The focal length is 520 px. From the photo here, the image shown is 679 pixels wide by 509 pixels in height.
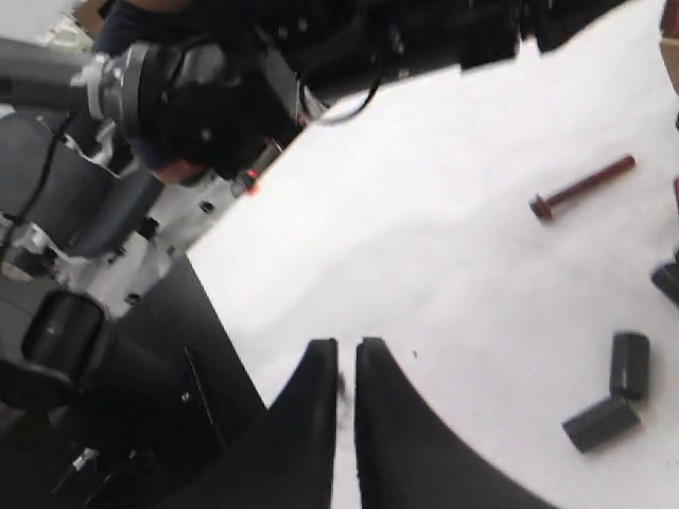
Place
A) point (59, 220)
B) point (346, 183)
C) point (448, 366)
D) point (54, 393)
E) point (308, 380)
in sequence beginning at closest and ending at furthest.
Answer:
point (308, 380) < point (448, 366) < point (54, 393) < point (346, 183) < point (59, 220)

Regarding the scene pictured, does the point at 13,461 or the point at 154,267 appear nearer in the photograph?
the point at 13,461

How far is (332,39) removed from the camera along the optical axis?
25.9 cm

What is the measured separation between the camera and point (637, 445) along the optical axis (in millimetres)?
258

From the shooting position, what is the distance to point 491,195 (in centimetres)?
43.0

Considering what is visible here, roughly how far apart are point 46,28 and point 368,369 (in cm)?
303.2

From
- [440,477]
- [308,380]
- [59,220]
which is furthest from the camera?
[59,220]

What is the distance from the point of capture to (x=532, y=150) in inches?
17.12

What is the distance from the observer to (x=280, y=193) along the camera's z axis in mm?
664

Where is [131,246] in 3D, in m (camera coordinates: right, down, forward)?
(-1.276, 0.093, 3.116)

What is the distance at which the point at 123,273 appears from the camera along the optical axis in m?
2.92

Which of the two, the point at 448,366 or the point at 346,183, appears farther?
the point at 346,183

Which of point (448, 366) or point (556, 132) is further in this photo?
point (556, 132)

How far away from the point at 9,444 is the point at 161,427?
36.2 cm

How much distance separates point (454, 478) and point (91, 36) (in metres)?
3.11

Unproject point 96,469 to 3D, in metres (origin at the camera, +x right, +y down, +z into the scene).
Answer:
(-0.241, 0.231, 0.508)

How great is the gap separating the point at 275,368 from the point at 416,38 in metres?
0.31

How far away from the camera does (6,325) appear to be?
39.0 centimetres

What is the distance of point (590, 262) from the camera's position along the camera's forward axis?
1.105 ft

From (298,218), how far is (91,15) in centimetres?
296.4

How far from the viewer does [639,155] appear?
366 mm

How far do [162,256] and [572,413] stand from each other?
2.67m

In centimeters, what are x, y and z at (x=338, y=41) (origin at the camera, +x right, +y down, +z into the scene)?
(-0.3, -9.4, 25.8)
